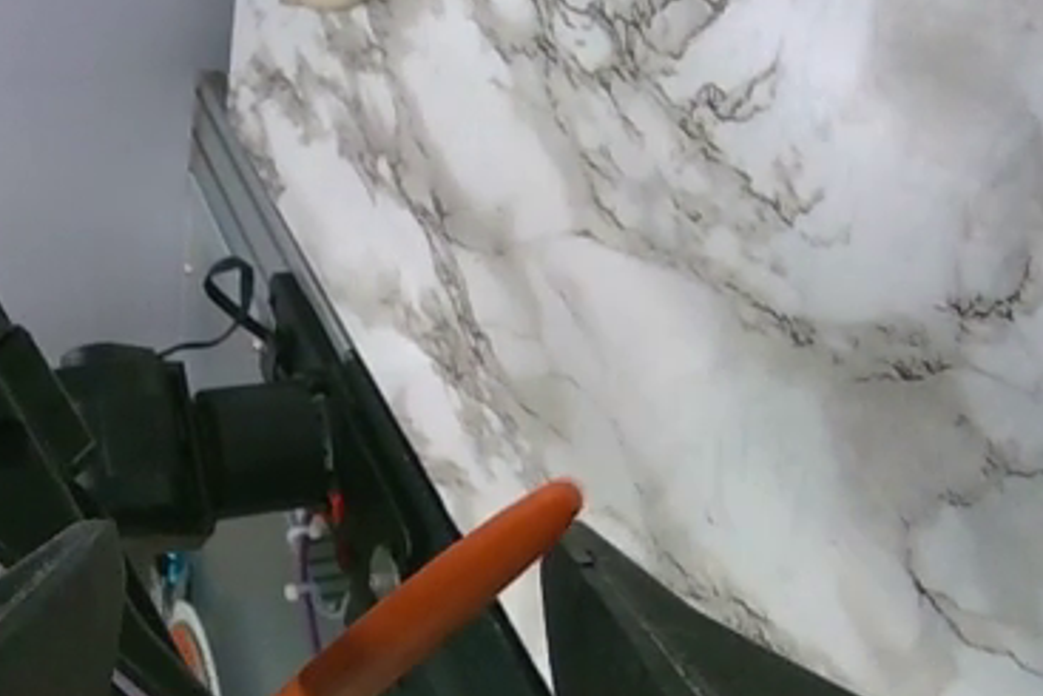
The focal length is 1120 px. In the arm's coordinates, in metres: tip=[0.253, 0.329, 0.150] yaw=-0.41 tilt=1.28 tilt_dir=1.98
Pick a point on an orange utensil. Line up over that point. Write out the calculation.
Orange utensil: at (458, 583)
Spot straight below the gripper: (1038, 455)
Offset right in the picture ≈ 0.013 m, ignoring height (the point only appears left of the landing spot because of the viewpoint)
Offset up in the picture ≈ -0.003 m
Picture right, in the arm's axes = (cos(yaw), sin(yaw)) = (cos(-0.41), sin(-0.41)) = (0.917, -0.399)
Picture up, in the arm's axes = (-sin(yaw), cos(yaw)) = (0.399, 0.917)
Move = offset right × picture right + offset up × picture up = 0.013 × (0.917, -0.399) + (-0.003) × (0.399, 0.917) = (0.011, -0.008) m
Goal = tip + move = (0.253, 0.329) + (0.011, -0.008) = (0.264, 0.321) m
Length of the move = √(0.011² + (-0.008)²) = 0.014 m
Already lined up (within 0.02 m)? 0.014 < 0.02, so yes
